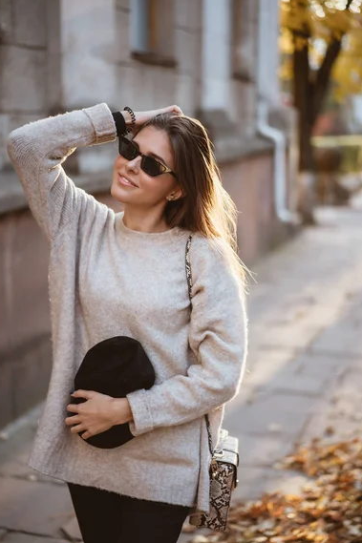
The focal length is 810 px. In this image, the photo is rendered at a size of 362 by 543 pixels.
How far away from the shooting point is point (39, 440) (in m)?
2.52

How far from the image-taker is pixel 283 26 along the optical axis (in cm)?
571

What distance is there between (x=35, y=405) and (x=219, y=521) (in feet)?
10.6

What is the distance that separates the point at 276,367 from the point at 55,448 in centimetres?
444

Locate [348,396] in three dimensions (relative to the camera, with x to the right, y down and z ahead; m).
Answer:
(1.24, 0.93, 6.00)

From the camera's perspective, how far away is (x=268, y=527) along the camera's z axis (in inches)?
153

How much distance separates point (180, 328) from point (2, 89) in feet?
11.1

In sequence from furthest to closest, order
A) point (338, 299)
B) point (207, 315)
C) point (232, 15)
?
point (232, 15), point (338, 299), point (207, 315)

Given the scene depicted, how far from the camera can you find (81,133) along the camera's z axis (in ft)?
8.49

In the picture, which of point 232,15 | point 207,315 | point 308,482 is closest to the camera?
point 207,315

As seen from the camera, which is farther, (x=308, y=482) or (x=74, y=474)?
(x=308, y=482)

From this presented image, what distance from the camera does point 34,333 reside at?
5.47 meters

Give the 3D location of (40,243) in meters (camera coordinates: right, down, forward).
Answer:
(-0.96, -0.19, 5.52)

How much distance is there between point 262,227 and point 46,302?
6864mm

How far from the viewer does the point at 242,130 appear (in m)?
11.6

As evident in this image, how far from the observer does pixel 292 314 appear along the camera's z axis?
8674mm

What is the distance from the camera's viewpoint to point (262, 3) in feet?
39.7

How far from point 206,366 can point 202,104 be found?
26.1ft

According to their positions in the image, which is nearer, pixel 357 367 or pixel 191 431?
pixel 191 431

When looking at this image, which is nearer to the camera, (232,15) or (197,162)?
(197,162)

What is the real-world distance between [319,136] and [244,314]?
45.6 meters

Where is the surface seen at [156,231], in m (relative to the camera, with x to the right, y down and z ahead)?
(-0.08, -0.13, 2.55)

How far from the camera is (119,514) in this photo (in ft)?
8.46
